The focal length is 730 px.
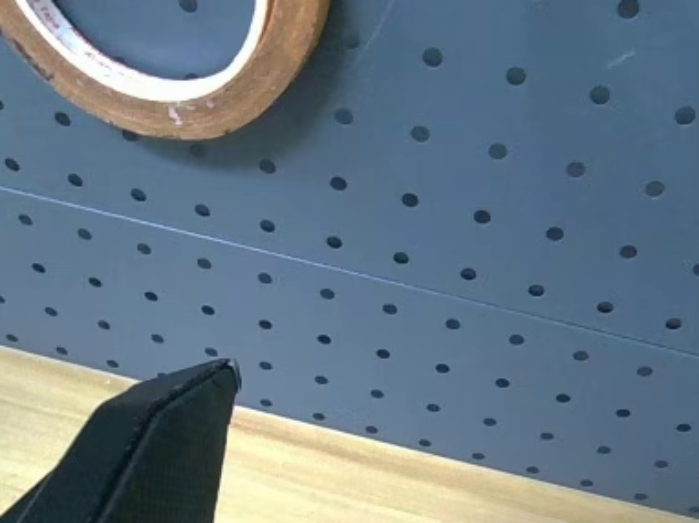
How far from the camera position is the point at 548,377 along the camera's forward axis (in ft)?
0.859

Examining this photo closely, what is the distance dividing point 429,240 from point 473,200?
0.023 metres

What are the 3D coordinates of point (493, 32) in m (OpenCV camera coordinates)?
(0.038, -0.060, 0.191)

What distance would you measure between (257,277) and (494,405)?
4.12 inches

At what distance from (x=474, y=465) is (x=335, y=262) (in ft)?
0.392

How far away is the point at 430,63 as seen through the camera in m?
0.202

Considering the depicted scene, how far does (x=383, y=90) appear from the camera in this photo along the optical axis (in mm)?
209

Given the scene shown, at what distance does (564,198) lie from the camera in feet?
0.708

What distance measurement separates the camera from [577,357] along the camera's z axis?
25.2 centimetres

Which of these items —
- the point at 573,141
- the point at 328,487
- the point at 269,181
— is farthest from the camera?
the point at 328,487

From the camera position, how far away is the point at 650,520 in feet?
0.955

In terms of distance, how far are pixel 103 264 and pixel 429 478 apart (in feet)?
0.516

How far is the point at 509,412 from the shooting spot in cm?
27.9

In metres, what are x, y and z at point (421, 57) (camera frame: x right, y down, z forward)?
(0.020, -0.055, 0.200)

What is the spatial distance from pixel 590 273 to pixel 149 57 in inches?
5.87

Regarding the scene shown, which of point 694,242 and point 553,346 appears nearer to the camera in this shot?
point 694,242

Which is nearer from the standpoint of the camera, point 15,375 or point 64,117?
point 64,117

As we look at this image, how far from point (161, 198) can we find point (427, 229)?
0.298 ft

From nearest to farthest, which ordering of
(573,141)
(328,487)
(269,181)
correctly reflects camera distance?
(573,141) → (269,181) → (328,487)

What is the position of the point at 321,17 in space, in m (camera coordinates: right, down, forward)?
(-0.007, -0.064, 0.197)

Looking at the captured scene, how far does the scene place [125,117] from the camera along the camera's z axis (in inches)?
8.82

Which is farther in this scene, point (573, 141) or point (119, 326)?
point (119, 326)

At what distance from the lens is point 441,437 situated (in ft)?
0.987
